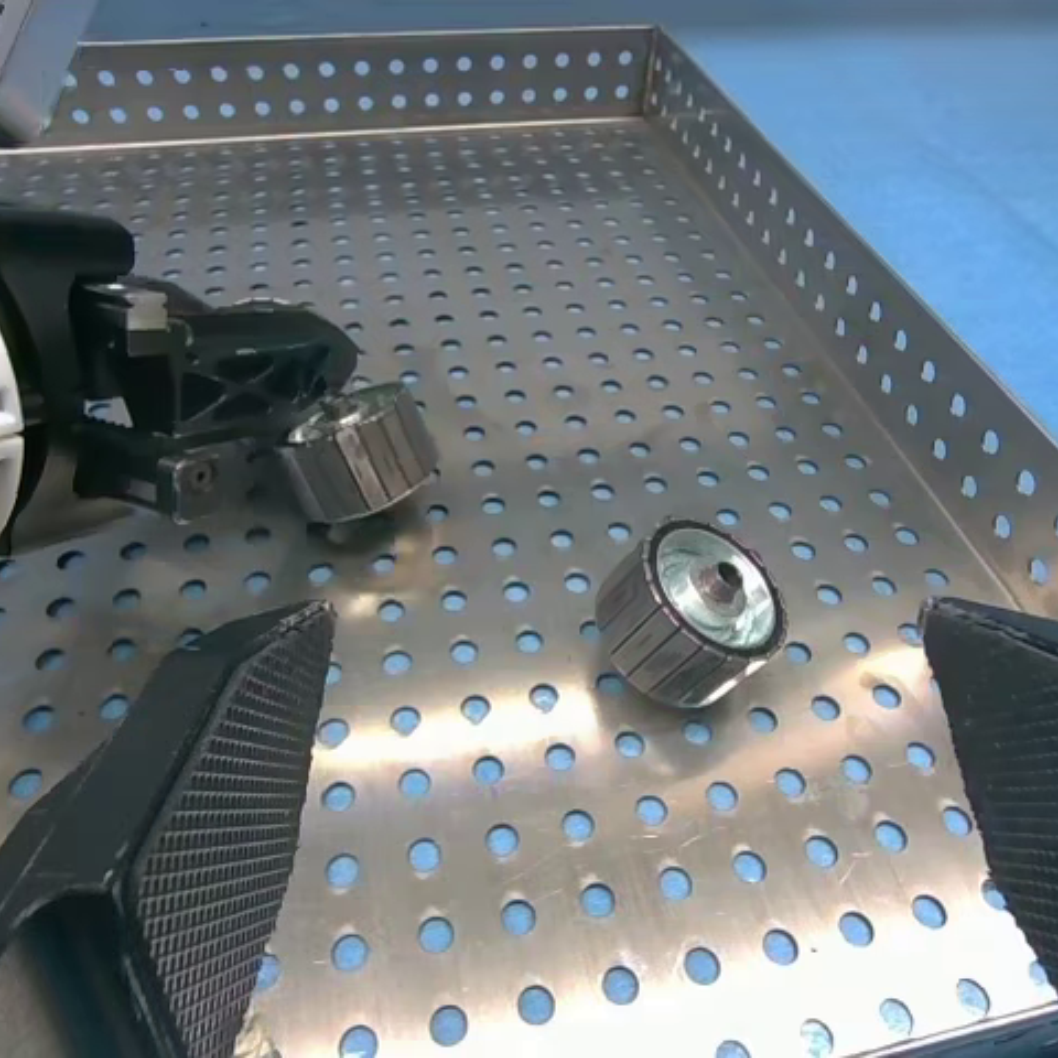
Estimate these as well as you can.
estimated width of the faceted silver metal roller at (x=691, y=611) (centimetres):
4.3
